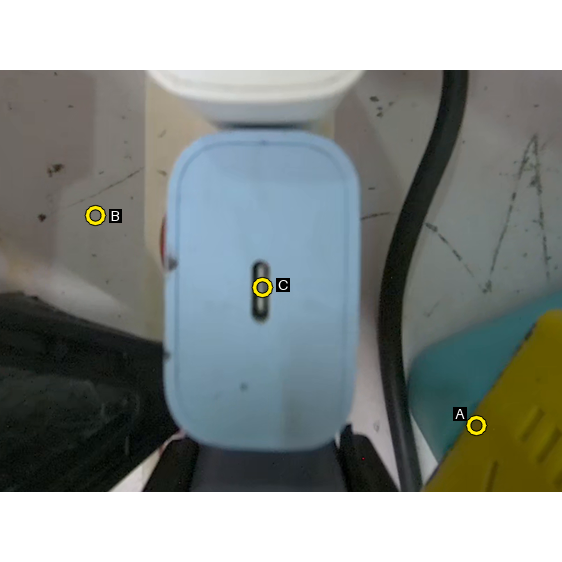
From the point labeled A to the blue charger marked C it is 0.081 metres.
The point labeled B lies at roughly 0.135 metres from the camera.
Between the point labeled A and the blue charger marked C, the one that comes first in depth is the blue charger marked C.
